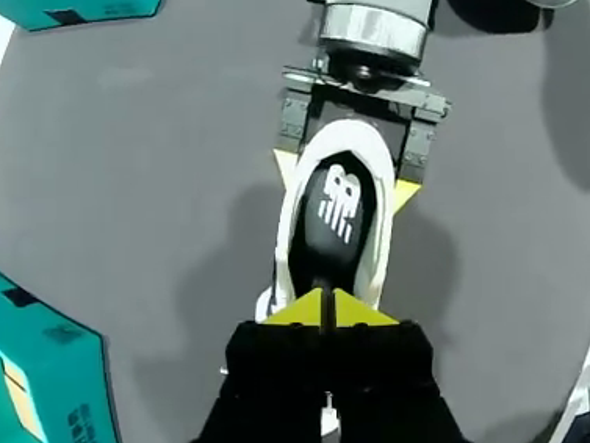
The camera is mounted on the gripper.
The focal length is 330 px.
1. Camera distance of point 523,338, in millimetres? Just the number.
294
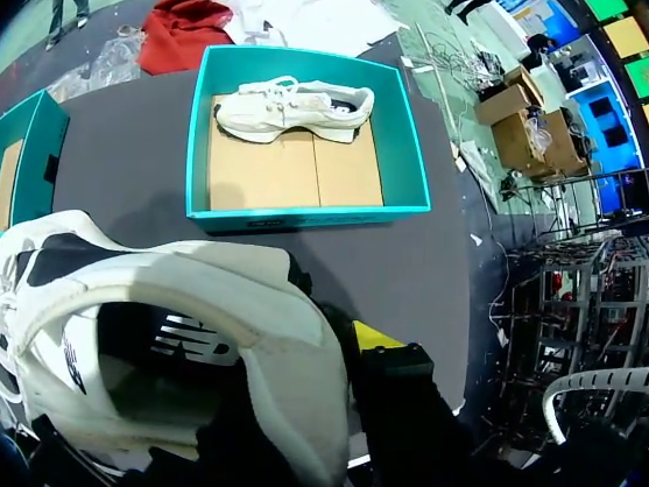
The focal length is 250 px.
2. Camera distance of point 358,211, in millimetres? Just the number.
341
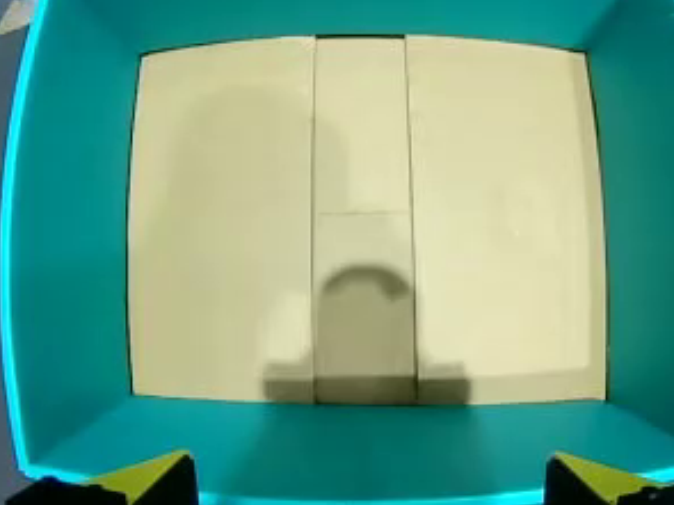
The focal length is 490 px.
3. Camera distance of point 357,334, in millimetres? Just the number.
325
